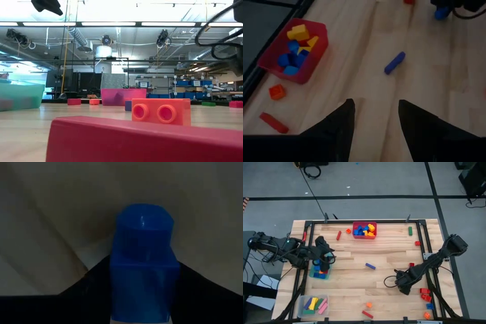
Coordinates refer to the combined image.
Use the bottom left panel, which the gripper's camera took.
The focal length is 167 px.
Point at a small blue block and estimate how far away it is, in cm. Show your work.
Pixel: (143, 250)
Opposite edges: (109, 263), (179, 263)
Size in the image = 179 - 109 = 70 px
Real size ≈ 3.2 cm
Depth = focal length × real size / size in the image = 167 × 3.2 / 70 = 7.6 cm
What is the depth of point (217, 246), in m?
0.098
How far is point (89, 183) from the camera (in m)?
0.084
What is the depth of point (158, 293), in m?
0.080
